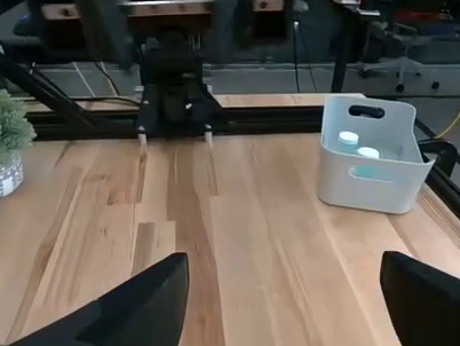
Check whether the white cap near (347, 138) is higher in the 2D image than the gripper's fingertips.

Yes.

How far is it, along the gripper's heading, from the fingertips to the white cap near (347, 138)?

42 cm or so.

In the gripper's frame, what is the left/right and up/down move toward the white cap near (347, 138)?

To line the gripper up with the white cap near (347, 138) in its own frame, it should move 12 cm right and 4 cm down.

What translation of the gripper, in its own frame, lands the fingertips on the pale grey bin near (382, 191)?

Move 15 cm right, 9 cm down and 34 cm forward.

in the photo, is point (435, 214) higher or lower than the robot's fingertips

Point (435, 214) is higher in the photo.

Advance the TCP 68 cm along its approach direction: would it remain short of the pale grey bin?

No.

